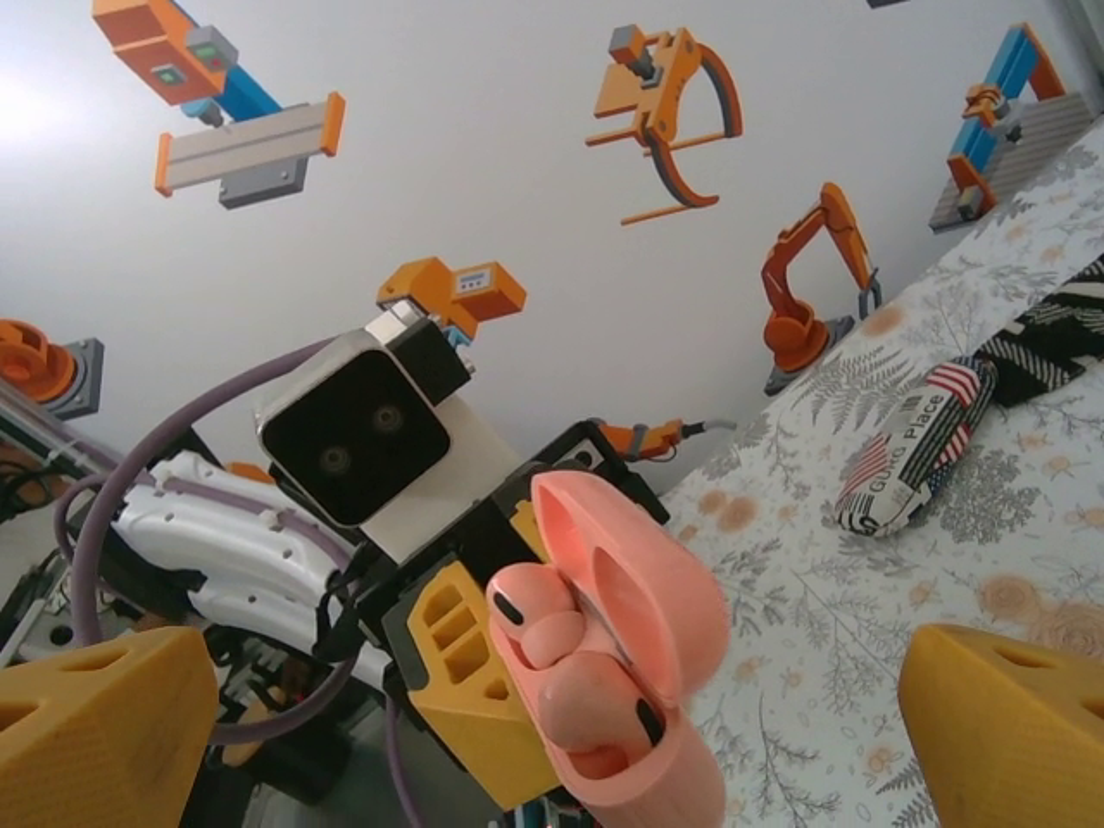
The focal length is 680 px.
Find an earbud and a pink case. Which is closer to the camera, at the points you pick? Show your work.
Earbud: pixel (530, 602), depth ≈ 12.7 cm
Pink case: pixel (658, 613), depth ≈ 9.5 cm
Comparison: 9.5 < 12.7
Answer: pink case
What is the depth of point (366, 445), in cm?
19.0
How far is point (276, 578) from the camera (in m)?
0.376
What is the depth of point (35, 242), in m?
0.621
